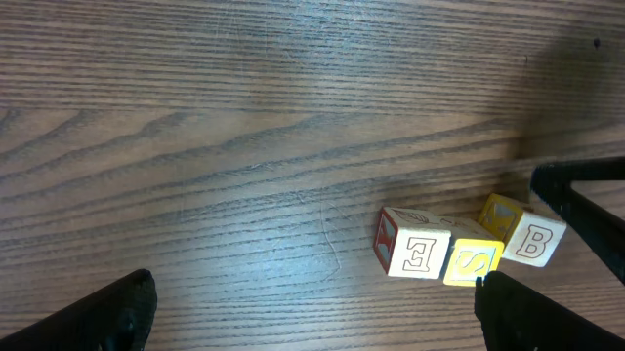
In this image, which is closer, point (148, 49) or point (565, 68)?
point (148, 49)

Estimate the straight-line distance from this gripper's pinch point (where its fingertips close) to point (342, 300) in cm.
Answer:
12.8

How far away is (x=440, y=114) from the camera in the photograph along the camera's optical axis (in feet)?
0.590

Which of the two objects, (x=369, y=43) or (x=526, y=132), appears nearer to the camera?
(x=369, y=43)

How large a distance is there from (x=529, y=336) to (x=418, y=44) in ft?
0.468

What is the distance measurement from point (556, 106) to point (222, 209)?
205 millimetres

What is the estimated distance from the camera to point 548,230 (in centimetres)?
17.5

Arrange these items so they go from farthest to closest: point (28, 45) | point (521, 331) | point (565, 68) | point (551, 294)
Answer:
point (551, 294) → point (565, 68) → point (28, 45) → point (521, 331)

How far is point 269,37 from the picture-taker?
159 millimetres

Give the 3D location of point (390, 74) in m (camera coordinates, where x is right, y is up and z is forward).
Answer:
(0.041, 0.055, 0.170)

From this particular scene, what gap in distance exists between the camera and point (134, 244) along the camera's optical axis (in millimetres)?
184

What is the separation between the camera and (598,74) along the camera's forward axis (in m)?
0.182

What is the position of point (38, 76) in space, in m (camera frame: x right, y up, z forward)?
(-0.134, 0.049, 0.153)

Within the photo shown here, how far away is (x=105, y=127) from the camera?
163mm

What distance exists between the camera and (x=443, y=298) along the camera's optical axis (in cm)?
22.0

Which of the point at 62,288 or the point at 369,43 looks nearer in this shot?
the point at 369,43

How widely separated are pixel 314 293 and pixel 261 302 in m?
0.035

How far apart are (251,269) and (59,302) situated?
0.387 ft

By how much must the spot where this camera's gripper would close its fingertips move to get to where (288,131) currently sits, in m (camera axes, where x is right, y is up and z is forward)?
(-0.013, 0.058, 0.079)

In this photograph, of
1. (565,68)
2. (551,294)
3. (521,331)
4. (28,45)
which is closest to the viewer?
(521,331)

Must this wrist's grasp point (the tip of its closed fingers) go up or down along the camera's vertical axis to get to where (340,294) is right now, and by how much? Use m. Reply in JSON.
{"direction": "down", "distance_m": 0.045}

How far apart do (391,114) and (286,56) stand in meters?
0.065

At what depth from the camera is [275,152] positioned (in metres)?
0.177

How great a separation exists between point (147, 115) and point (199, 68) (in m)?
0.037

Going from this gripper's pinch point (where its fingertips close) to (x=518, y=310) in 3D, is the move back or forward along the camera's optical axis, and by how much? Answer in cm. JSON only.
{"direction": "back", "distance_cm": 1.8}

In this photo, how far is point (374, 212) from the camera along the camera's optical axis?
194 mm

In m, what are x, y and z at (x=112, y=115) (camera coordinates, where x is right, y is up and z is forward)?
(-0.103, 0.031, 0.162)
